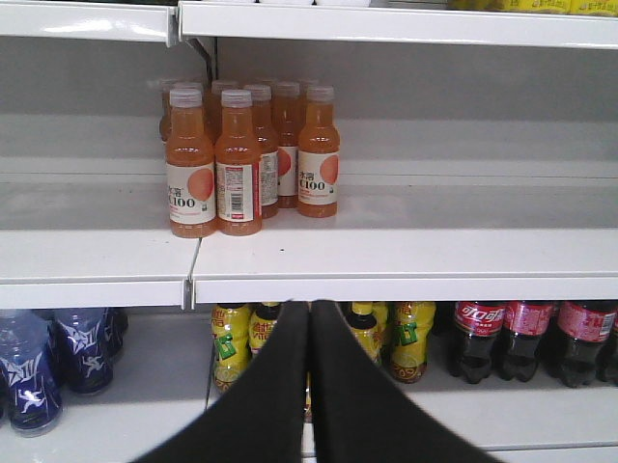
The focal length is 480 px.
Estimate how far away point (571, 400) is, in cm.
81.1
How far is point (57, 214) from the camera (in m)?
0.720
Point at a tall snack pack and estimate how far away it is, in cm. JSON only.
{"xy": [412, 322], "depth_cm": 78.2}
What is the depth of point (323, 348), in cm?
9.2
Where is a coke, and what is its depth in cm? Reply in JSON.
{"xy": [479, 318], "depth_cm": 78.2}
